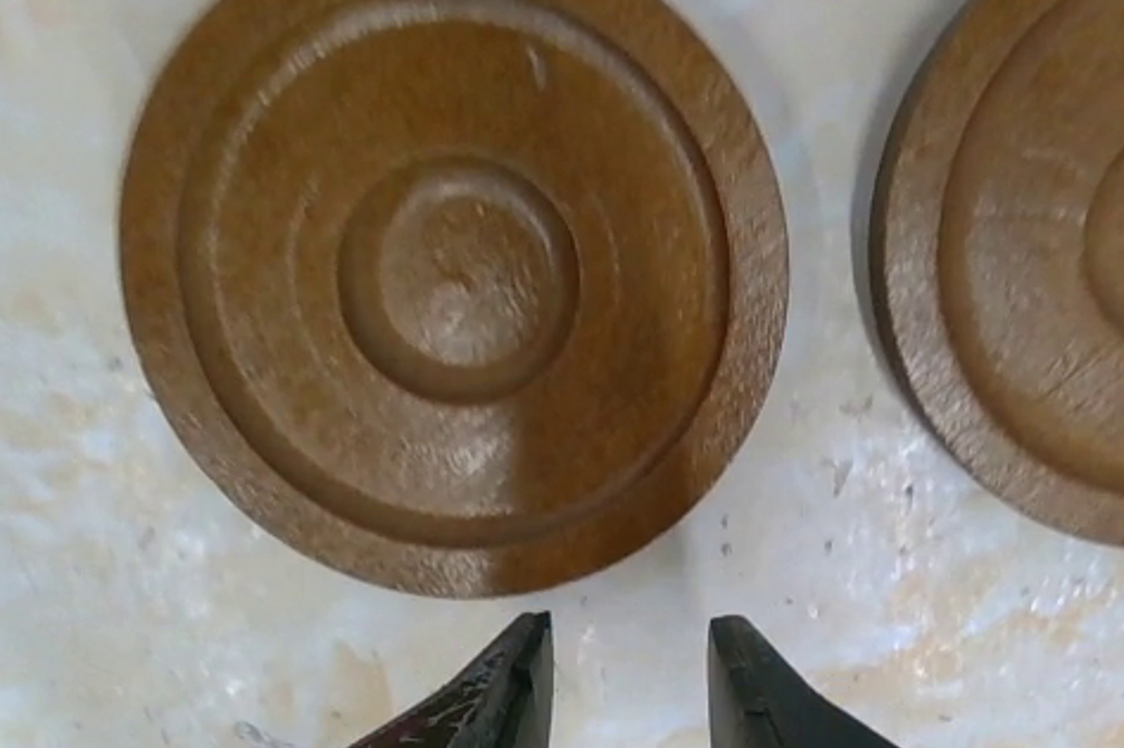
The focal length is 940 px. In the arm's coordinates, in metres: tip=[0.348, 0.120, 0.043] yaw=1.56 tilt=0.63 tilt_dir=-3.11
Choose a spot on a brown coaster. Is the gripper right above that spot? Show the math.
Brown coaster: at (455, 224)
Spot straight below the gripper: (636, 572)
Error right in the picture ≈ -0.031 m
Error up in the picture ≈ 0.064 m
Picture right, in the arm's axes = (cos(yaw), sin(yaw)) = (cos(1.56), sin(1.56)) = (0.011, 1.000)
Picture up, in the arm's axes = (-sin(yaw), cos(yaw)) = (-1.000, 0.011)
Move = error right * picture right + error up * picture up = -0.031 * (0.011, 1.000) + 0.064 * (-1.000, 0.011) = (-0.064, -0.030) m
Goal = tip + move = (0.348, 0.120) + (-0.064, -0.030) = (0.284, 0.090) m
Length of the move = sqrt((-0.064)^2 + (-0.030)^2) = 0.071 m
Lined up (within 0.02 m)? 0.071 >= 0.02, so no
